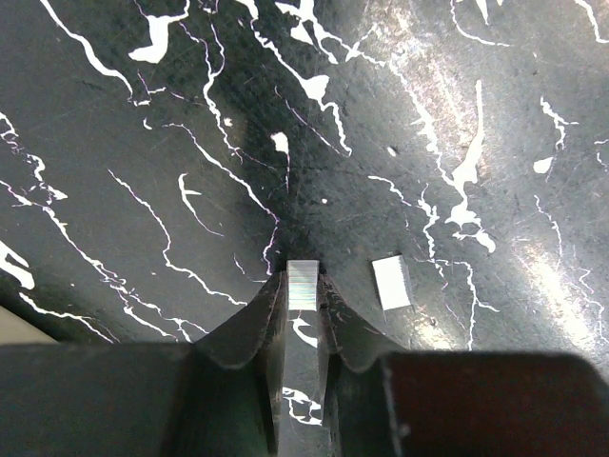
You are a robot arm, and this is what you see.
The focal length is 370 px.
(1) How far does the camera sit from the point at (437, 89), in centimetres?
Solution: approximately 11.6 cm
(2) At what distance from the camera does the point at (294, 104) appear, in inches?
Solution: approximately 4.7 in
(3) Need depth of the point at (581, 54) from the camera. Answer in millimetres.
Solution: approximately 111 mm
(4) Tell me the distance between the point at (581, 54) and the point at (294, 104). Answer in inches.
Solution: approximately 3.5 in
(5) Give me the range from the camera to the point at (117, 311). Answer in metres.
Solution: approximately 0.160 m
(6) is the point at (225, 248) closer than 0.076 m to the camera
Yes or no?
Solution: no
